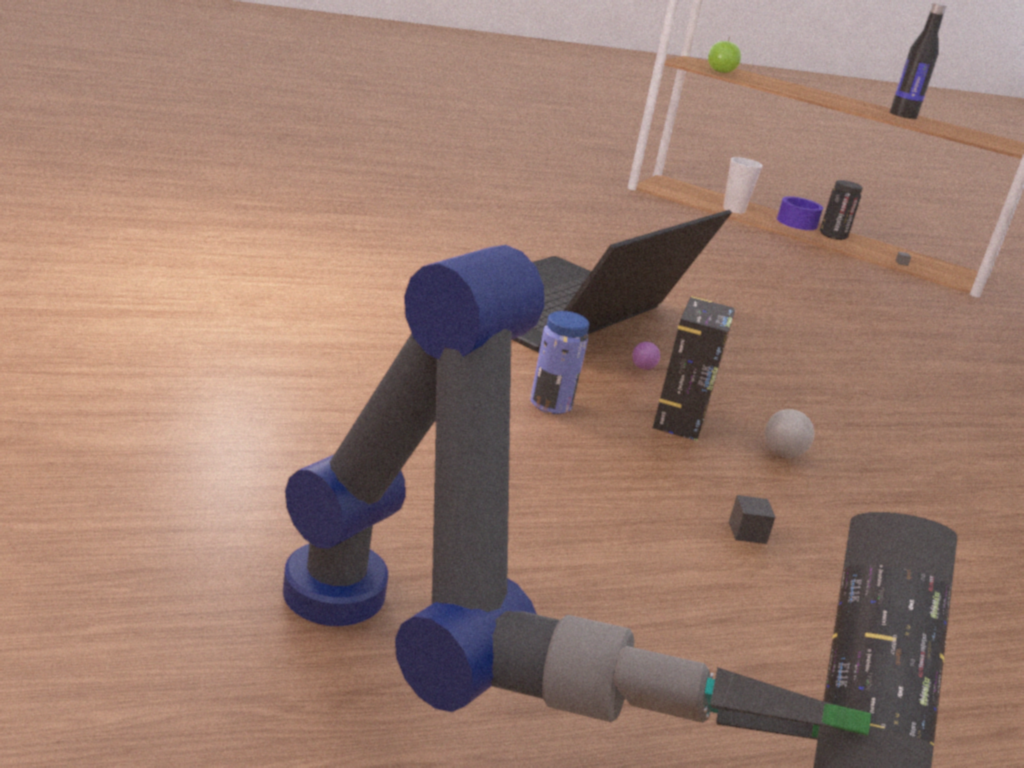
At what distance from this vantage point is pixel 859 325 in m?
2.032

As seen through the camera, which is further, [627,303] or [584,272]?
[584,272]

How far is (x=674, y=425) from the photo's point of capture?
59.73 inches

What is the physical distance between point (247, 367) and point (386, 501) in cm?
53.4

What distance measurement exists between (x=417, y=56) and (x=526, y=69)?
372 mm

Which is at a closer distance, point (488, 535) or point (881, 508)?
point (488, 535)

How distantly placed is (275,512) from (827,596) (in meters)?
0.624

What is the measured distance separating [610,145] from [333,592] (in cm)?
211.1

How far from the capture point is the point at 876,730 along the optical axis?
2.401 ft

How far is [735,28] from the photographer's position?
14.721 ft

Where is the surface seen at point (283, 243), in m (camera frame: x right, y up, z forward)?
(-0.398, 0.245, 1.914)

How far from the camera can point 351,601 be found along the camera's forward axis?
3.421ft

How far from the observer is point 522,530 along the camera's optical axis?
4.112 feet

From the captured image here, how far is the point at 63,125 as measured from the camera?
7.537ft

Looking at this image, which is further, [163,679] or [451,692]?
[163,679]

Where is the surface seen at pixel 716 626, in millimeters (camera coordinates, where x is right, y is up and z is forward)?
(215, -255, 1155)

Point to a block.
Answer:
(751, 519)

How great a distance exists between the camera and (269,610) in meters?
1.060
